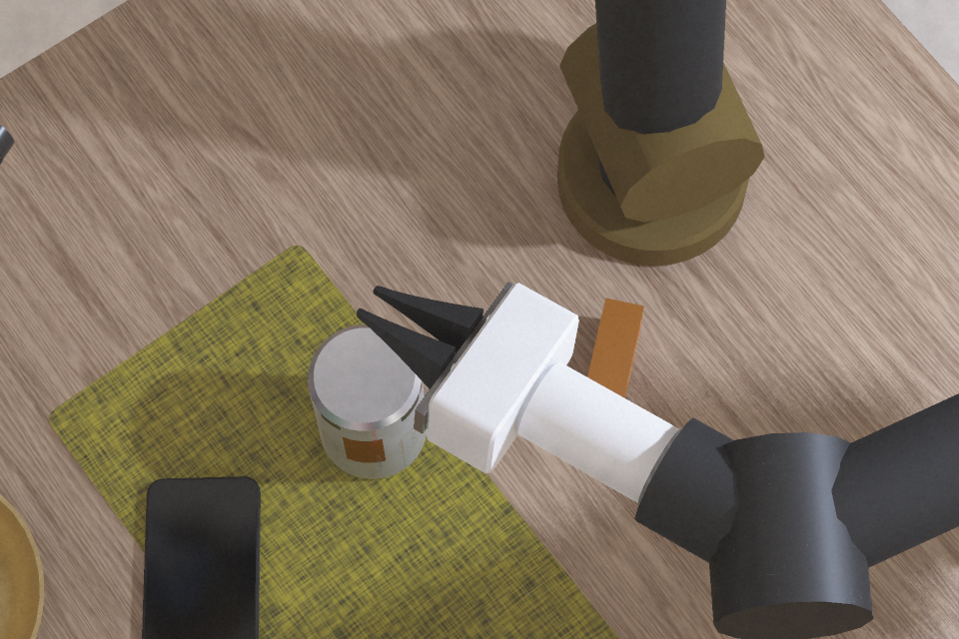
Along the camera's viewing axis, the block near x=615, y=344 is 1.51 m out.
The distance from the camera to point x=636, y=88 comes out to 1.38 m.
From the lens, point x=845, y=560 is about 1.06 m away.
The z-distance from the camera to the can near x=365, y=403 is 1.42 m.
The z-distance from the camera to point x=167, y=595 is 1.48 m.
From the lens, point x=612, y=202 is about 1.55 m away.
